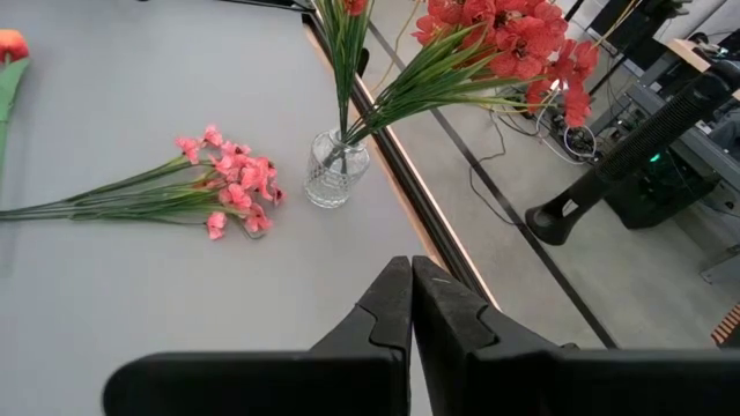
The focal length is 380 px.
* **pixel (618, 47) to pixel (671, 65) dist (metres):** 0.72
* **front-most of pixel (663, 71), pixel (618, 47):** pixel (663, 71)
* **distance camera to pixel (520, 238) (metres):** 2.10
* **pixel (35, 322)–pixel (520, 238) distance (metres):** 2.11
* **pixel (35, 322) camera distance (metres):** 0.30
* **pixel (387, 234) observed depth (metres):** 0.51
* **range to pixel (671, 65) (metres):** 2.44
